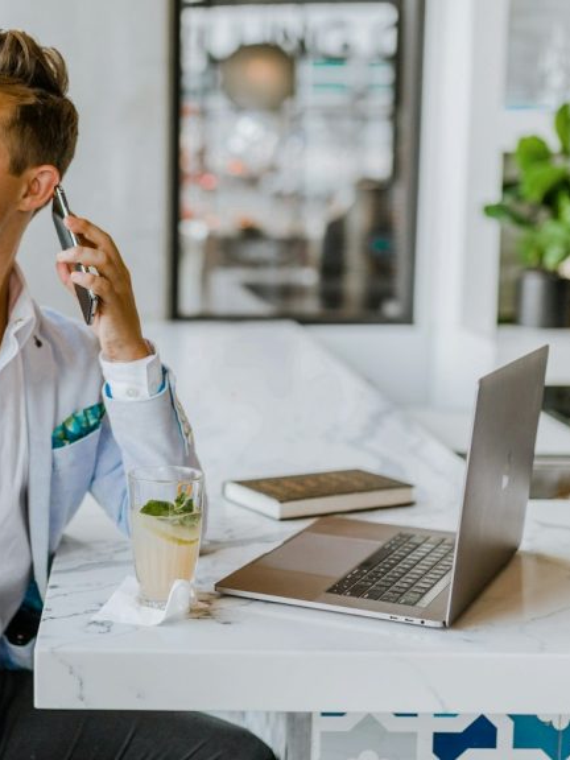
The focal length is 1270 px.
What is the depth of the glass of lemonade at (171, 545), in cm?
133.8
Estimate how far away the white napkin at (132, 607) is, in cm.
130.1
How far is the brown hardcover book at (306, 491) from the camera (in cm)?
174.4
